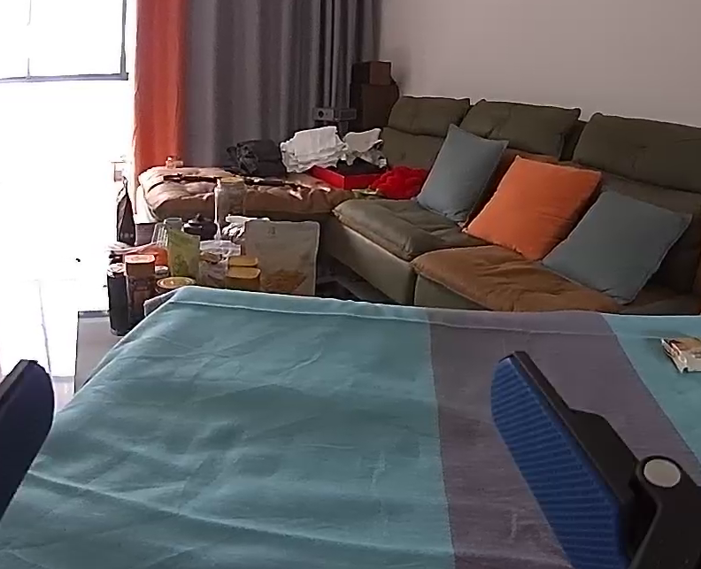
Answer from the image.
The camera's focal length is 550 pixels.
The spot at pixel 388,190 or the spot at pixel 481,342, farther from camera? The farther one is the spot at pixel 388,190.
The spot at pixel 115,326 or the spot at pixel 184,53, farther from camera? The farther one is the spot at pixel 184,53.
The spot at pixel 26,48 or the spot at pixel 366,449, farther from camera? The farther one is the spot at pixel 26,48.
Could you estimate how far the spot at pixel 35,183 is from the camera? 3.27 meters or so.
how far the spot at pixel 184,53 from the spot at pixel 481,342 About 3.36 meters, straight-line.
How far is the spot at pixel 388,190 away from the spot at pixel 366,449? 2.34 meters
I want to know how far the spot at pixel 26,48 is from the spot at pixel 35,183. Looks like 0.95 meters.
